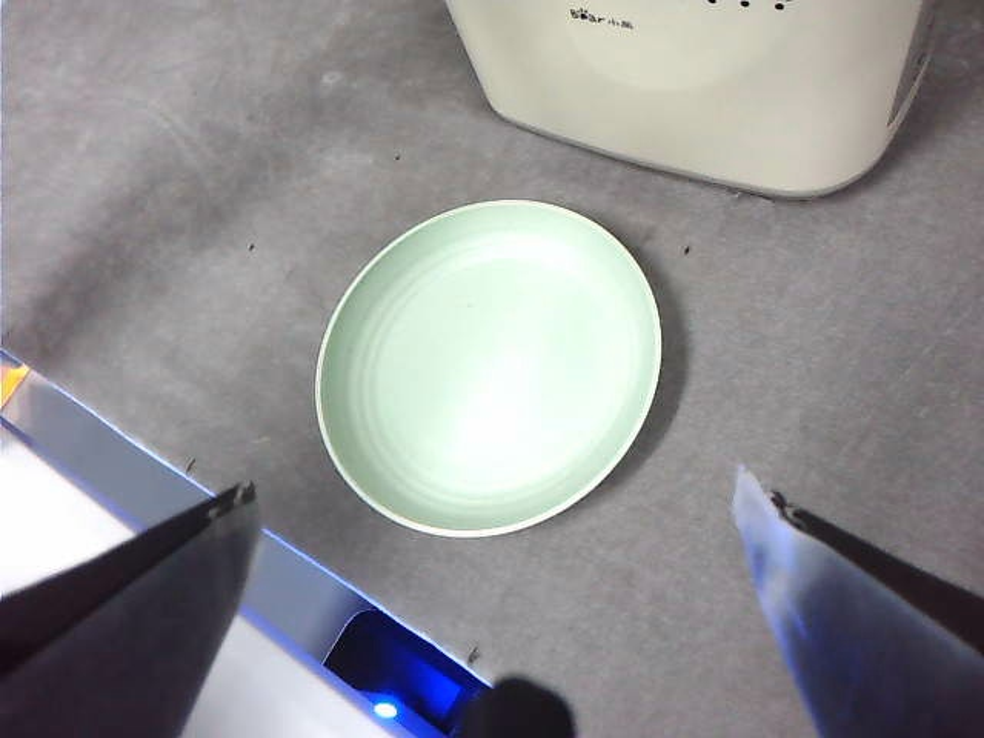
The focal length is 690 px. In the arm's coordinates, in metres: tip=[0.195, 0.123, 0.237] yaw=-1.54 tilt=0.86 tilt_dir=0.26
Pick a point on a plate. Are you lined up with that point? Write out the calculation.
Plate: at (489, 368)
Spot straight below the gripper: (617, 626)
Offset right in the image ≈ -0.063 m
Offset up in the image ≈ 0.137 m
Image right, in the arm's axes = (cos(yaw), sin(yaw)) = (cos(-1.54), sin(-1.54)) = (0.031, -1.000)
Image up, in the arm's axes = (-sin(yaw), cos(yaw)) = (1.000, 0.031)
Move = offset right × image right + offset up × image up = -0.063 × (0.031, -1.000) + 0.137 × (1.000, 0.031) = (0.135, 0.067) m
Target = tip + move = (0.195, 0.123) + (0.135, 0.067) = (0.330, 0.190) m
Length of the move = √(0.135² + 0.067²) = 0.151 m
Lined up (within 0.02 m)? 0.151 ≥ 0.02, so no
